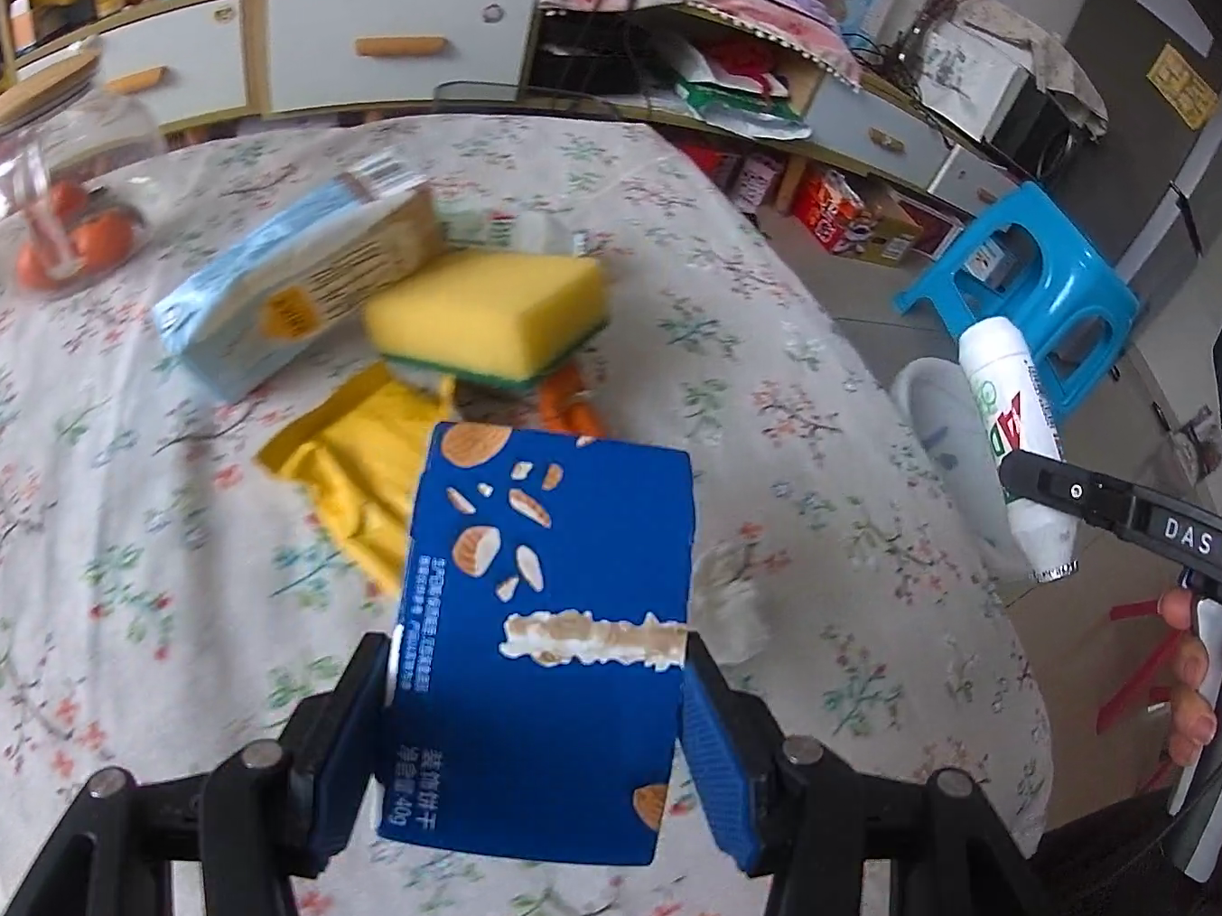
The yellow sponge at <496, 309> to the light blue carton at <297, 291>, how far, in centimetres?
They're about 8.1 cm apart.

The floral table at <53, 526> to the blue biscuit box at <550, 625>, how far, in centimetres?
They're about 20.7 cm apart.

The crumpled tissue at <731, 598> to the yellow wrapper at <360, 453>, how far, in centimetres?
They're about 14.3 cm apart.

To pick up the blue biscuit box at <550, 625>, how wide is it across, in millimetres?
About 56 mm across.

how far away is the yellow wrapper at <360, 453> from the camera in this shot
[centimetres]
It's 19.6 cm away.

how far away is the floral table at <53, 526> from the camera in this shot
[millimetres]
Maybe 165 mm.

